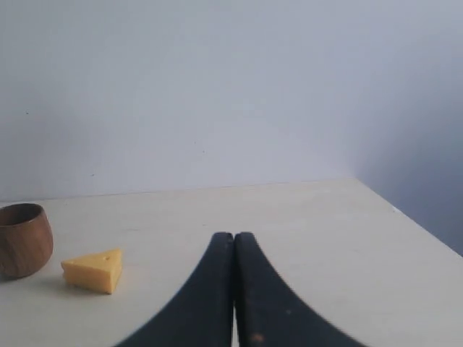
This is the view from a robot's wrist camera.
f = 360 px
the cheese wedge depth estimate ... 42.5 cm
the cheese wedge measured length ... 6.8 cm
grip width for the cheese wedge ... 4.5 cm
